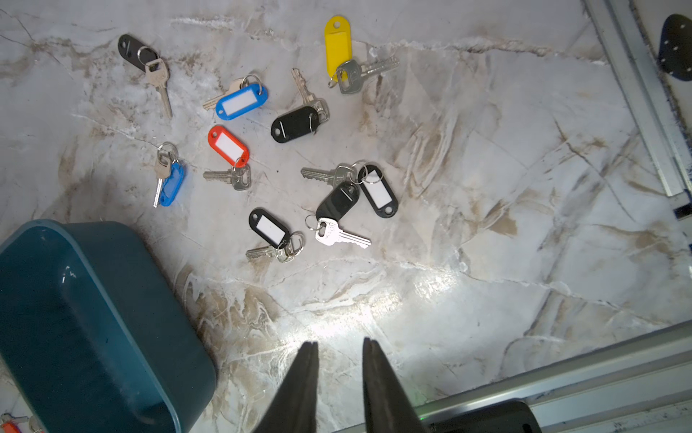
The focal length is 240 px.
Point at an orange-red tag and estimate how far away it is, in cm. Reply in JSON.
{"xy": [224, 143], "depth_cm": 23.7}
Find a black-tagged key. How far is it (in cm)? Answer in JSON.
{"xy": [265, 224], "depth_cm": 23.9}
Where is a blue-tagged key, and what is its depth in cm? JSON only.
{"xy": [248, 98], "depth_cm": 22.2}
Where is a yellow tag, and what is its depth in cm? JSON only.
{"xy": [337, 29], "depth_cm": 20.7}
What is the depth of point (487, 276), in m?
0.21
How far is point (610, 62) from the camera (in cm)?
17.7
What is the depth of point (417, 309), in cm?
22.6
